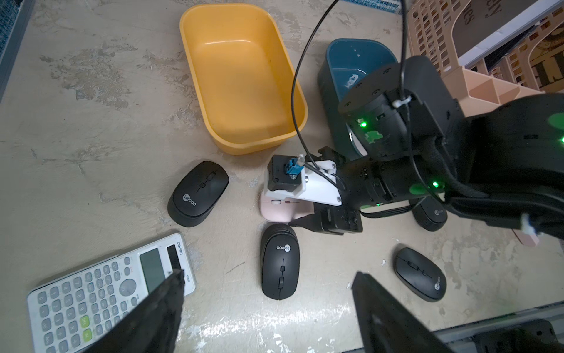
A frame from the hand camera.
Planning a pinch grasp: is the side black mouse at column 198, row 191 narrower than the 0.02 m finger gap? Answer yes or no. no
